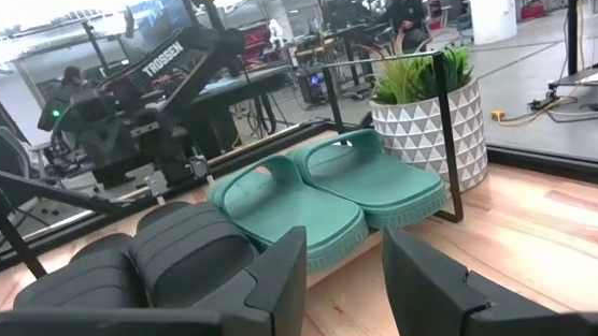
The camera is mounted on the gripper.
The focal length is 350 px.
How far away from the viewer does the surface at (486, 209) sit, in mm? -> 373
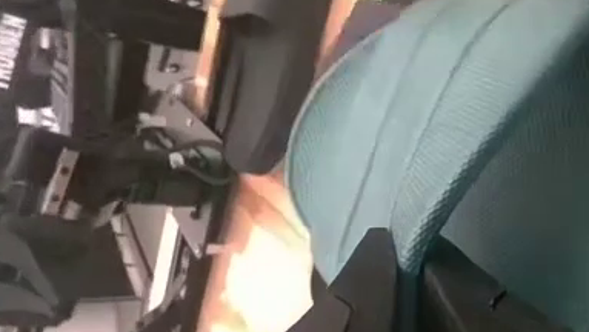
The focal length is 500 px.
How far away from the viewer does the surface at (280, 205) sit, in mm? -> 431
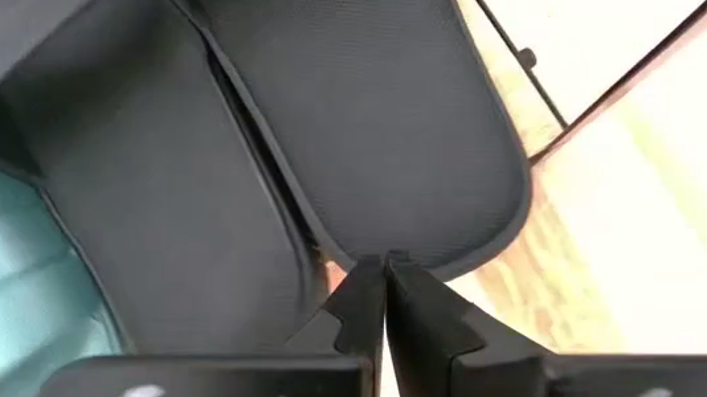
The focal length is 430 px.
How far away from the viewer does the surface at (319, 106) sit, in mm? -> 144
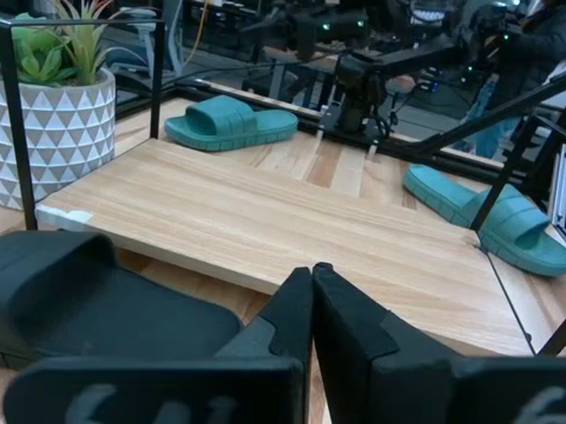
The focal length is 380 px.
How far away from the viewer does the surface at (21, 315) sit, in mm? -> 212
